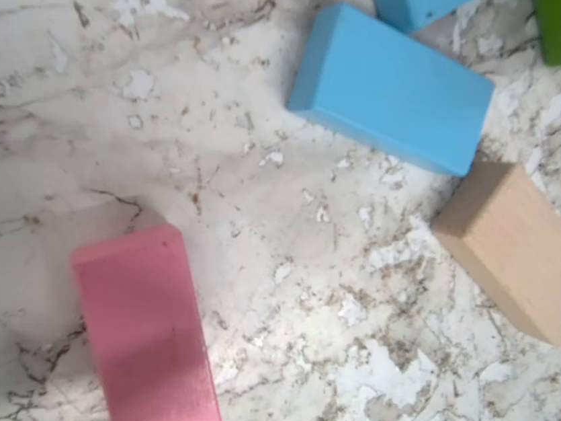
Depth-wise, which is further back, the spot at (354,150) or the spot at (220,183)?
Answer:
The spot at (354,150)
i need the depth for the spot at (344,143)
Answer:
0.151 m
Range to the spot at (266,397)?
Answer:
0.150 m
Can you tell if the spot at (400,376) is closer to the camera than the spot at (417,82)? Answer yes or no.
Answer:
No
